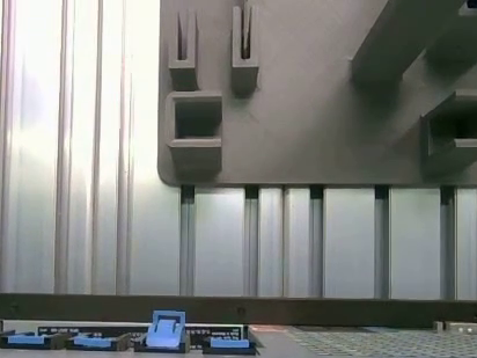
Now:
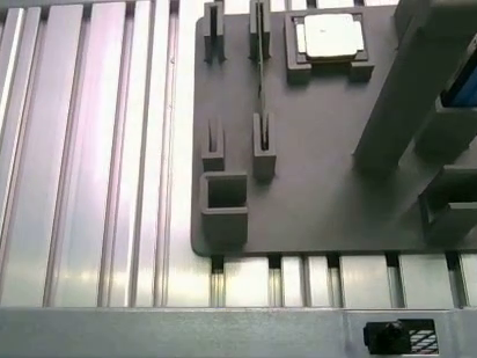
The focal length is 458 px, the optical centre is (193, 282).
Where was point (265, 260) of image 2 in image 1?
[241, 190]
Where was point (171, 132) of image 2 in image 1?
[134, 22]
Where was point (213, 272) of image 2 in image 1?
[183, 203]
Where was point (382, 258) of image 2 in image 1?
[371, 192]
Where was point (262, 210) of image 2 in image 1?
[240, 131]
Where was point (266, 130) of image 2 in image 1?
[248, 30]
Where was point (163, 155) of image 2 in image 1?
[124, 54]
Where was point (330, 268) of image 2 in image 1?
[313, 199]
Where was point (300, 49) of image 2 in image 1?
out of view
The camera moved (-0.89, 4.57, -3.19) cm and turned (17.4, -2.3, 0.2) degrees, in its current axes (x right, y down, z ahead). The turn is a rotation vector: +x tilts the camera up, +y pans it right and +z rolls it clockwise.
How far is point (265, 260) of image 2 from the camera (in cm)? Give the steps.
Same point in image 1: (241, 190)
Lens distortion: small
With the camera's turn undone = (241, 190) rotated by (-17.4, 2.3, -0.2) degrees = (259, 330)
Parallax in y = 330 - 260 = 70 px
Pixels from centre = 330 - 282 = 48 px
Depth = (focal length × move down - pixels from centre × move ahead) / parallax = (458 × 4.57 - 48 × (-3.19)) / 70 = (2093.06 - (-153.12)) / 70 = 2246.18 / 70 = 32.1 cm
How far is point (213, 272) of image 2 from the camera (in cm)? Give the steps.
Same point in image 1: (183, 203)
Lens distortion: small
With the camera's turn undone = (183, 203) rotated by (-17.4, 2.3, -0.2) degrees = (202, 343)
Parallax in y = 343 - 272 = 71 px
Pixels from centre = 343 - 282 = 61 px
Depth = (focal length × move down - pixels from centre × move ahead) / parallax = (458 × 4.57 - 61 × (-3.19)) / 71 = (2093.06 - (-194.59)) / 71 = 2287.65 / 71 = 32.2 cm
